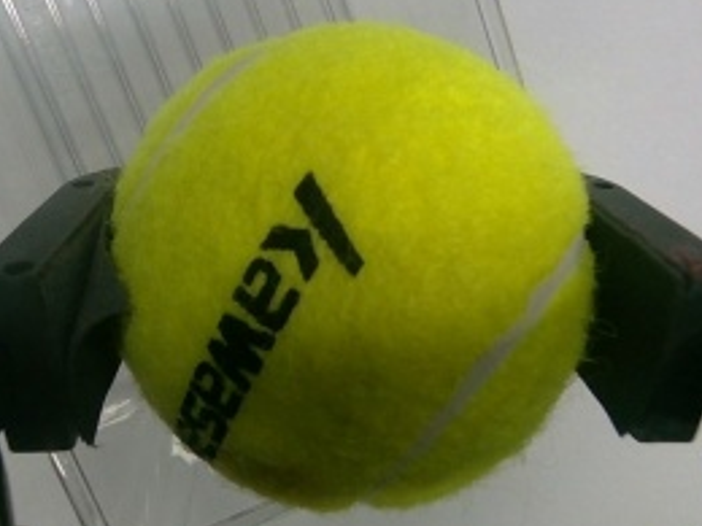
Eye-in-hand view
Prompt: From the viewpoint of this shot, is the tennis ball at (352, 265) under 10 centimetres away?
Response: Yes.

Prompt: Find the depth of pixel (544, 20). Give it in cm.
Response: 17.9 centimetres.

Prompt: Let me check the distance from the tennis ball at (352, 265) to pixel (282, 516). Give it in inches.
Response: 6.1 inches.

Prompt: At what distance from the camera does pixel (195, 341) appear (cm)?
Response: 6.2 centimetres.

